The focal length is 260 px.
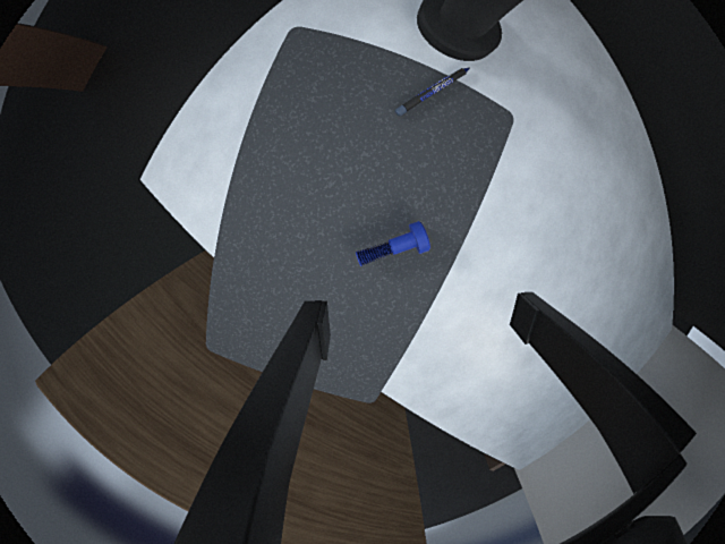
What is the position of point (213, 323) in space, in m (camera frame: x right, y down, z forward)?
(-0.194, 0.067, 0.304)

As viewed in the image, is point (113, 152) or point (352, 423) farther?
point (113, 152)

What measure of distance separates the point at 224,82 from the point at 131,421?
542mm

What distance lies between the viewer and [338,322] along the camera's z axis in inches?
11.92

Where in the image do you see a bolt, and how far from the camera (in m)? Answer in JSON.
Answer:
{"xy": [398, 245], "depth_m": 0.247}

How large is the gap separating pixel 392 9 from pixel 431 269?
290 millimetres

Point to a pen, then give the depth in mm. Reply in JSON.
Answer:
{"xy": [431, 91], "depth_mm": 206}

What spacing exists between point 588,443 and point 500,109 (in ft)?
2.548

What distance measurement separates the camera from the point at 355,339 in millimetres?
312

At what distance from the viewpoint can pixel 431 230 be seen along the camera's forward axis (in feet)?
0.869

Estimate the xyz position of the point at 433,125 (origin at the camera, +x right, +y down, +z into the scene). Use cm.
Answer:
(6.9, -14.4, 22.6)

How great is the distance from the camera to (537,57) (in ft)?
0.613

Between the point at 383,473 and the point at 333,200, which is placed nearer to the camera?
the point at 333,200

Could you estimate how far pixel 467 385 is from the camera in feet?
1.144

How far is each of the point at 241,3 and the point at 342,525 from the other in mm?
2009

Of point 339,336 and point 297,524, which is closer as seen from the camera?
point 339,336

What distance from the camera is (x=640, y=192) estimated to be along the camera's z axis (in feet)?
0.780

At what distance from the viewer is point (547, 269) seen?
0.928 ft

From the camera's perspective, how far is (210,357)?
0.549 meters
